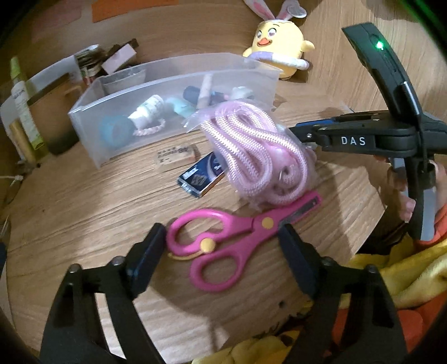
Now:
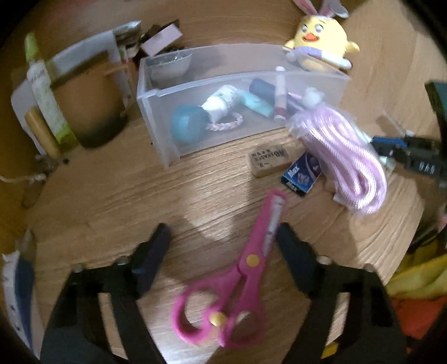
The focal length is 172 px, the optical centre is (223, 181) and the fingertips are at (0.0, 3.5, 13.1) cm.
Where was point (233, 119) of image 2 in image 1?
[156, 125]
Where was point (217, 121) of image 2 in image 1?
[142, 127]
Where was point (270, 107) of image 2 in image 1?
[193, 110]
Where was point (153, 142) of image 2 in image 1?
[85, 148]
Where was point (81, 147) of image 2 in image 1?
[50, 154]
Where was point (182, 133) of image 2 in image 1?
[108, 139]
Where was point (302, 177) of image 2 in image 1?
[199, 177]
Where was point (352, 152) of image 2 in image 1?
[248, 137]
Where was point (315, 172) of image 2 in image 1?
[216, 171]
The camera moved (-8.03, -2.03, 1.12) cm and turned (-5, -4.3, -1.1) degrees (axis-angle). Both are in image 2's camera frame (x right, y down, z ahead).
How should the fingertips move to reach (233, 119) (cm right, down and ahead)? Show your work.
In image 1: (156, 125)
Lens distortion: too large to triangulate
Depth ≈ 15.6 cm
Right of the camera ≈ 0.9 cm
Down from the camera ≈ -5.8 cm
Offset = (right, down, depth) − fingertips = (0.9, -5.8, 15.6) − (0.0, 3.5, 13.1) = (0.9, -9.3, 2.5) cm
Would the fingertips close on that exact spot? no
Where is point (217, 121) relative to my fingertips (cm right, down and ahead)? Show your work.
In image 1: (142, 127)
Lens distortion: too large to triangulate
Depth ≈ 15.0 cm
Right of the camera ≈ -0.5 cm
Down from the camera ≈ -5.5 cm
Offset = (right, down, depth) − fingertips = (-0.5, -5.5, 15.0) − (0.0, 3.5, 13.1) = (-0.5, -9.0, 1.9) cm
Would the fingertips close on that exact spot? no
